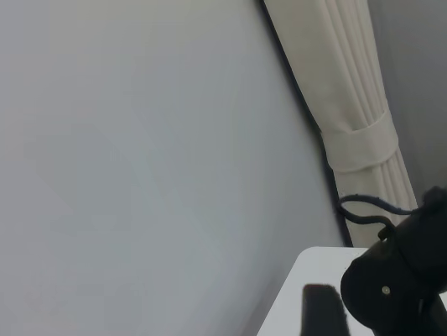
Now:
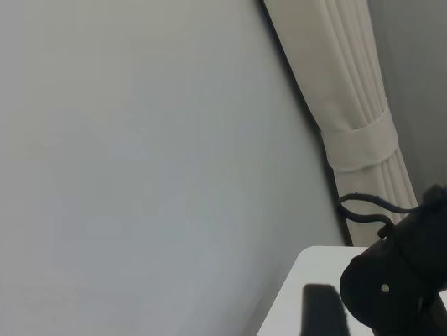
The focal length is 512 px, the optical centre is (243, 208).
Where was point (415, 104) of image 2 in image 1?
[415, 105]
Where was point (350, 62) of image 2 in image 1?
[350, 63]
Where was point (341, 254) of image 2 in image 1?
[341, 254]
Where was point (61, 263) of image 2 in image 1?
[61, 263]
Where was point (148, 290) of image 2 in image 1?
[148, 290]
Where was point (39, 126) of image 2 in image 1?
[40, 126]
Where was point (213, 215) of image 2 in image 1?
[213, 215]
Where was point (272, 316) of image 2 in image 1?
[272, 316]
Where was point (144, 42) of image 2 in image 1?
[145, 42]
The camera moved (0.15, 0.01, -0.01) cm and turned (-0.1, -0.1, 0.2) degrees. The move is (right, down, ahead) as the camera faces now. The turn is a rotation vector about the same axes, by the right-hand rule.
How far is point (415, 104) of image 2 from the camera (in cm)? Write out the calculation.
Match in image 1: (415, 105)
Lens distortion: small
With the camera's turn undone = (415, 105) rotated by (0.1, 0.1, -0.2) degrees = (416, 103)
Parallax in x = 416 - 415 = 1 px, too small to triangulate
Estimated depth: about 136.1 cm
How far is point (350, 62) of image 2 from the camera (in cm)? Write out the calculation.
Match in image 1: (350, 63)
Lens distortion: small
With the camera's turn undone = (350, 63) rotated by (0.1, 0.1, -0.2) degrees = (350, 62)
Parallax in x = 350 - 350 = 0 px, too small to triangulate
Estimated depth: about 110.2 cm
